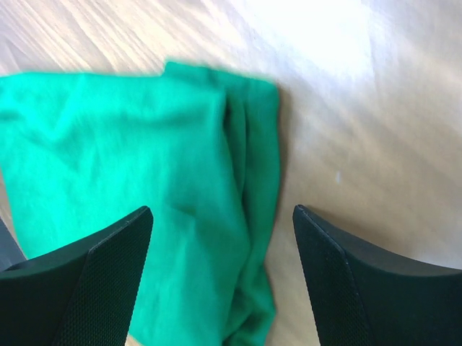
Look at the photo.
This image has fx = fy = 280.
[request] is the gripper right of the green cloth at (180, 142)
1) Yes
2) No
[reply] 1)
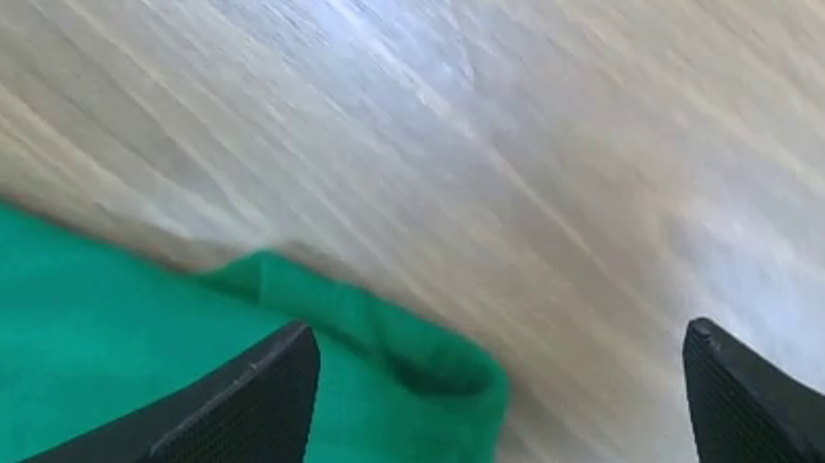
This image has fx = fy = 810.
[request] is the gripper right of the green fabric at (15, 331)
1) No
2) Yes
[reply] 2)
